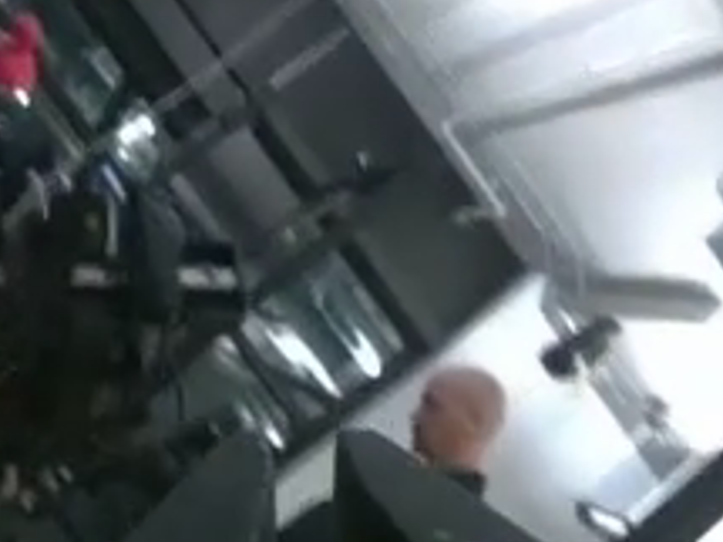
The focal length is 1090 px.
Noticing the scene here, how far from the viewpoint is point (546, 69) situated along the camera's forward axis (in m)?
4.438

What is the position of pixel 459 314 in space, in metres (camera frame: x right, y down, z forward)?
(0.436, 0.208, 5.247)

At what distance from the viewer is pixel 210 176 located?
4.899 meters

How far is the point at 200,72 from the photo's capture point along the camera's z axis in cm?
488.2

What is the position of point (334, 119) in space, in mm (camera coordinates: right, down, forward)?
(-143, -698, 5086)

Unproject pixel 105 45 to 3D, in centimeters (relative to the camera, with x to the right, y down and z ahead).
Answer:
(-114.5, -100.2, 475.4)

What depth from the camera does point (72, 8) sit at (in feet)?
15.445

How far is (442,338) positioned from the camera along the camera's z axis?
17.091ft

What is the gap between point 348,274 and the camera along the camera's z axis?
5.077 meters

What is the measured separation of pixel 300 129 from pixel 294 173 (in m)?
0.203

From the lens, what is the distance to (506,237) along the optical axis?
5.338 metres

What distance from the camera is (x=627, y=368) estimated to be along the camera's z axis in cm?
527.8

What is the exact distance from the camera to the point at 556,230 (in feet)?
17.164
